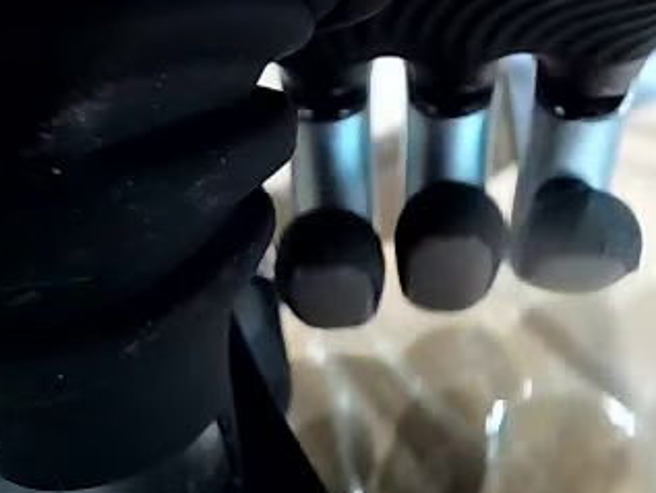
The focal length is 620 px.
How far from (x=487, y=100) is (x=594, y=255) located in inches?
1.37

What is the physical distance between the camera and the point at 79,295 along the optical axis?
52 millimetres

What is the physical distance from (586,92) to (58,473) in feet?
0.31

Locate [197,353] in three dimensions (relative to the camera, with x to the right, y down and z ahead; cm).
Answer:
(-1.3, 1.1, 6.1)

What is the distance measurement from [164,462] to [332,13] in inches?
1.93

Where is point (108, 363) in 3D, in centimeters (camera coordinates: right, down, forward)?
(-1.9, 1.0, 5.5)

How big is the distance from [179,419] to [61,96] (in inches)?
1.33

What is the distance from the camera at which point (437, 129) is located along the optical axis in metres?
0.12

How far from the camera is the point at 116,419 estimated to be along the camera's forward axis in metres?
0.06

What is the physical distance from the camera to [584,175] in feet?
0.37

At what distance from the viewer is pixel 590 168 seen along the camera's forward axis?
112 millimetres

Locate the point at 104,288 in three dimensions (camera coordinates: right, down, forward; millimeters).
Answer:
(-19, 4, 53)

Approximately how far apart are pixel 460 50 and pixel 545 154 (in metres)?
0.03

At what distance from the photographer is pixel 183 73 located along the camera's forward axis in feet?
0.16

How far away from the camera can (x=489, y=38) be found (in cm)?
8.7

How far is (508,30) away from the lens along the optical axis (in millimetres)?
85

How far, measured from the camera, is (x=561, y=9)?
0.261 feet
